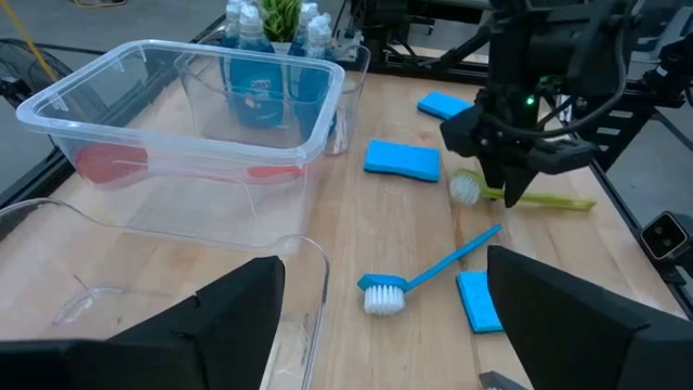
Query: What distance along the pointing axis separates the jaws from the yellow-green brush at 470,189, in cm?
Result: 32.7 centimetres
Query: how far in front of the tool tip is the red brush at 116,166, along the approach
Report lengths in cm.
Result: 20.9 centimetres
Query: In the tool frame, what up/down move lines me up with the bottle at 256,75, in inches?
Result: Up 2.0 inches
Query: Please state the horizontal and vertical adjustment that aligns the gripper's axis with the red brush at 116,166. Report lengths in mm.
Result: Left 222 millimetres; down 24 millimetres
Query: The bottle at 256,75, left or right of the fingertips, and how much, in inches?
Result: Left 5.0 inches
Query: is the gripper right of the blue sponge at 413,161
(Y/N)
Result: N
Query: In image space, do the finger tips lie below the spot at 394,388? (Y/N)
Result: N
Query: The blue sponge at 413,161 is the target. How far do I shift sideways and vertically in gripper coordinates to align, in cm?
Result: Right 7.8 centimetres; down 6.4 centimetres
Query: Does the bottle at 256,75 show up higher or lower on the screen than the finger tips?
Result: Higher
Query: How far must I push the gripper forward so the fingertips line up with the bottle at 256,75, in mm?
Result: 361 millimetres
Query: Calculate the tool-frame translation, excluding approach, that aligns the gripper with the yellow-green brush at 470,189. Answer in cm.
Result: Right 14.2 centimetres; down 8.4 centimetres
